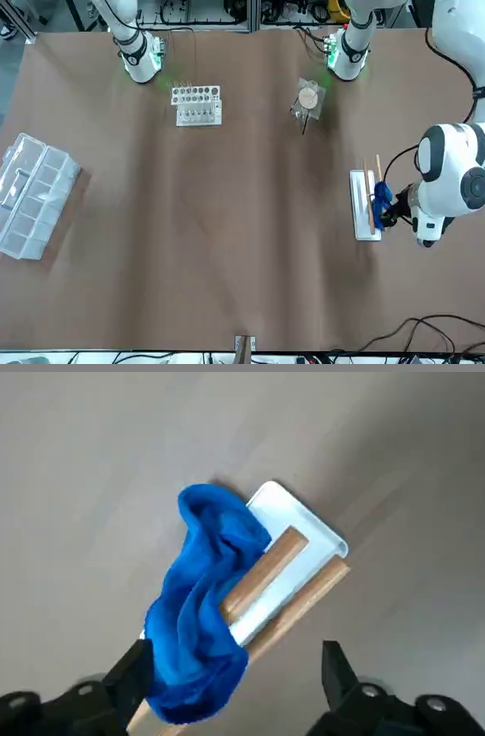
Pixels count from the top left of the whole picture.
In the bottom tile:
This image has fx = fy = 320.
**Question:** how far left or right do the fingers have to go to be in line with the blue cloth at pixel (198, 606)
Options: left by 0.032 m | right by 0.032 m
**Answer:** left by 0.032 m

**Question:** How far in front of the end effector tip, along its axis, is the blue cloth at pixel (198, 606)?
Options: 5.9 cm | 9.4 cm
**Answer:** 5.9 cm

